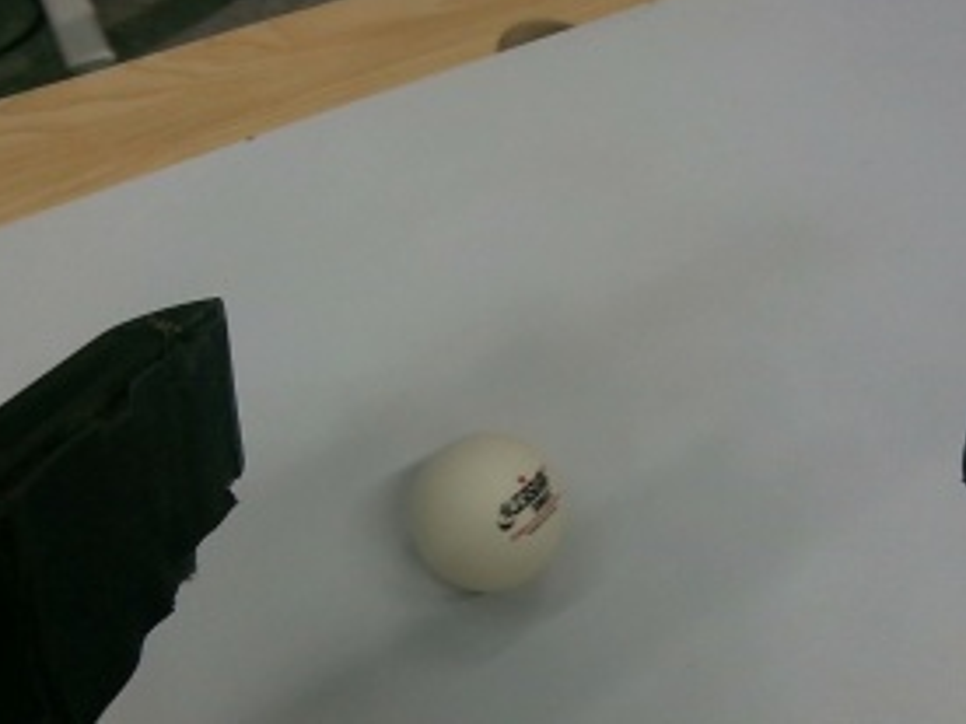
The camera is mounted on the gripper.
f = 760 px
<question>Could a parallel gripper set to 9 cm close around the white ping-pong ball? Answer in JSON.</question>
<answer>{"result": true}</answer>
